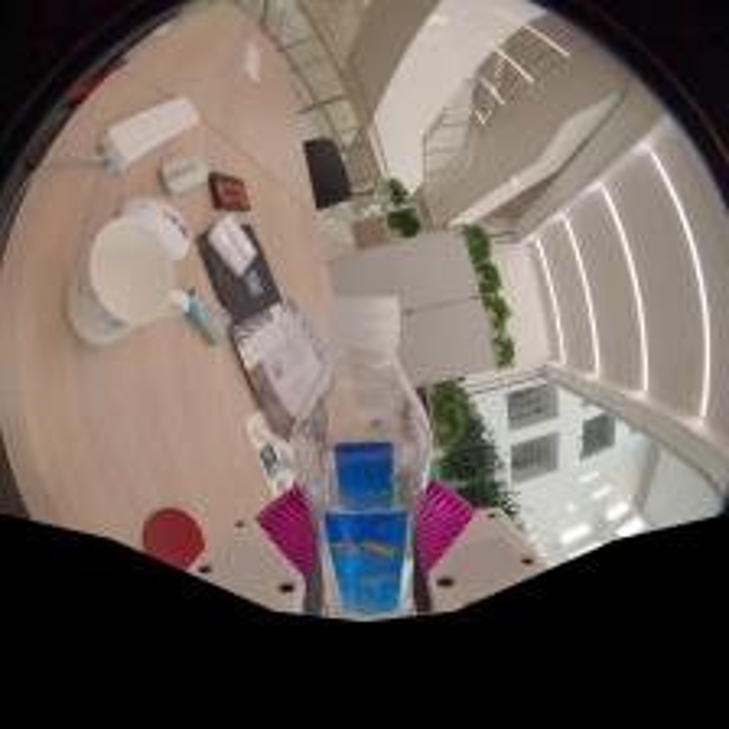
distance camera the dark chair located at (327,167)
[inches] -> 49.6
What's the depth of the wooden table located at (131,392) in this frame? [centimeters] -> 21.0
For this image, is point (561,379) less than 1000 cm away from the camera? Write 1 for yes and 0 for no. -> 1
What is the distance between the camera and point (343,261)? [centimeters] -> 298.8
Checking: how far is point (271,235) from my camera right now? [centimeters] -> 60.4
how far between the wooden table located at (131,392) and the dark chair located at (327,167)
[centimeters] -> 150.9
